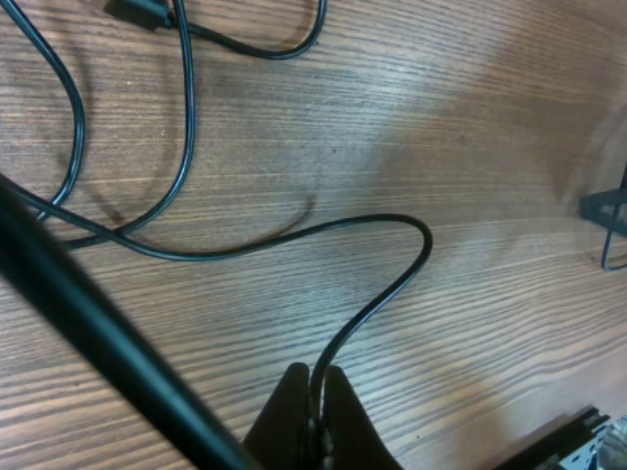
- less depth (pixel (487, 311) vs pixel (226, 286)): Pixel (226, 286).
- pixel (369, 336) depth from viewpoint: 26 cm.
- foreground pick, pixel (179, 106) vs the table @ (489, 157): Pixel (179, 106).
- lens-to-pixel (495, 210) distance: 28 cm.
- distance camera to pixel (241, 227): 19 cm.
- pixel (29, 445) depth: 17 cm.
- the table @ (489, 157) to pixel (179, 106) straight line: 19 cm.
